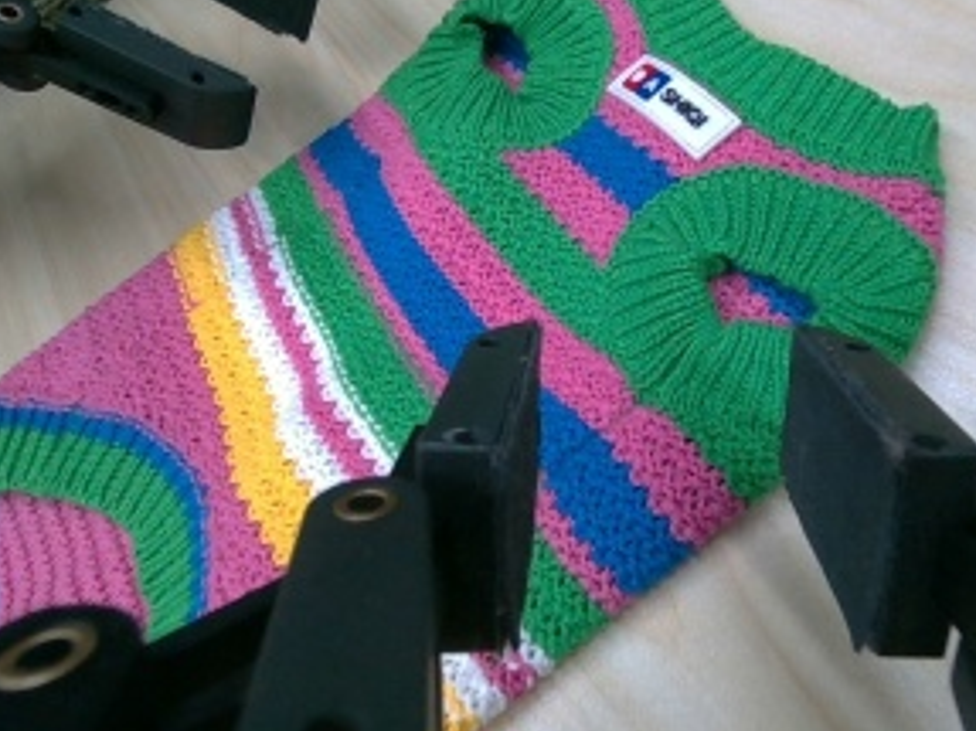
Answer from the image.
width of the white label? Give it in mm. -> 14 millimetres
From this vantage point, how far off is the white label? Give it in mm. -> 183 millimetres
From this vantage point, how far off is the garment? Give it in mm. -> 182 millimetres
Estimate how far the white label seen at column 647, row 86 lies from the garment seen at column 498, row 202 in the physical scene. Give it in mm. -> 47 millimetres
